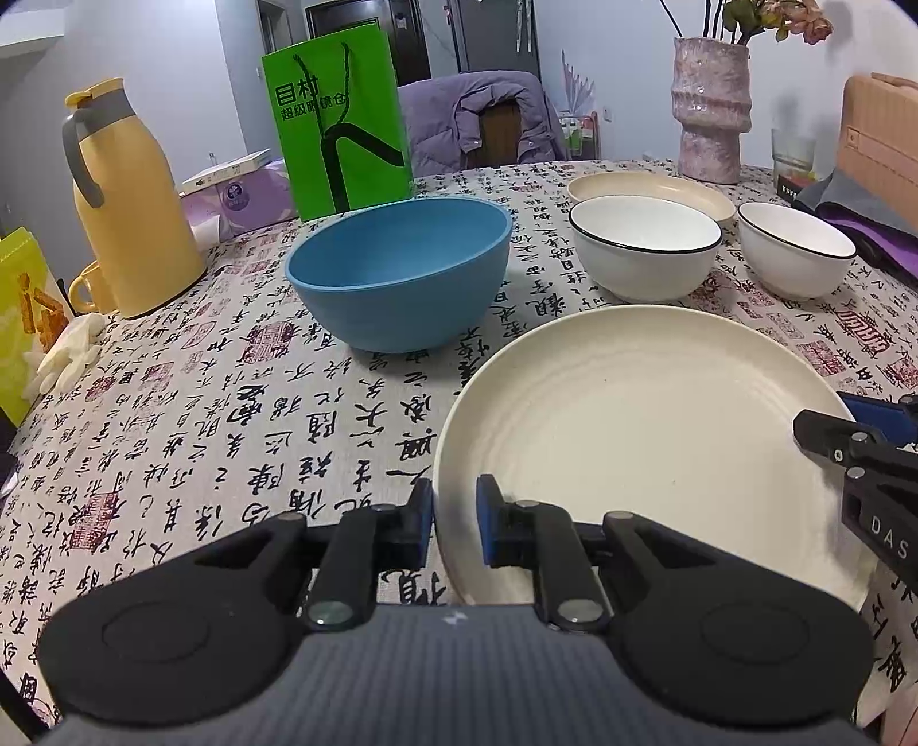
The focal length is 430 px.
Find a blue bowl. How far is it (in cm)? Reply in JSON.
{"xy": [377, 286], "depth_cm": 21.3}
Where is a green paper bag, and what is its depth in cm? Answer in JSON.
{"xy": [333, 92], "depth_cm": 48.3}
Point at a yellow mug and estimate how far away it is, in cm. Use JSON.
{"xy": [103, 301], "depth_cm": 49.2}
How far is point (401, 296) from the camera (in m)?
0.220
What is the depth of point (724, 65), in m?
0.413
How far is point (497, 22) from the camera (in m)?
2.232
